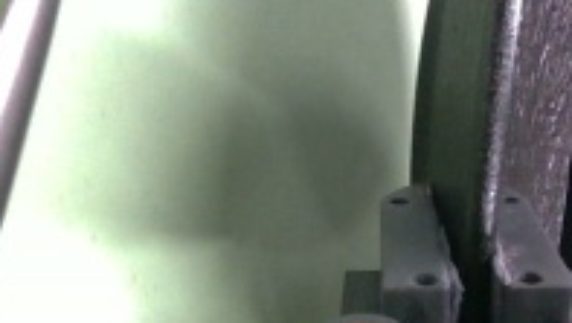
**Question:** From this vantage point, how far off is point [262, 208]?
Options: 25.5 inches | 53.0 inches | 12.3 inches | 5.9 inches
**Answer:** 5.9 inches

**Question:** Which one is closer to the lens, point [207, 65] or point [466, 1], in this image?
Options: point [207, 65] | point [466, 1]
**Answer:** point [466, 1]

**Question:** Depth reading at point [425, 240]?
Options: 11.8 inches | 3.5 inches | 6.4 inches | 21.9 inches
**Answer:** 3.5 inches

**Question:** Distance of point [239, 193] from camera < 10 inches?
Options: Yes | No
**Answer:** Yes

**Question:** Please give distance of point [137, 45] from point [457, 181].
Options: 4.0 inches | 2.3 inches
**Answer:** 2.3 inches

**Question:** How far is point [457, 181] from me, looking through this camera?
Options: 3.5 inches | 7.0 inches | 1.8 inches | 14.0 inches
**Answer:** 3.5 inches

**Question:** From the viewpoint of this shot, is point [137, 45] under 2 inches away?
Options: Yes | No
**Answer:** No

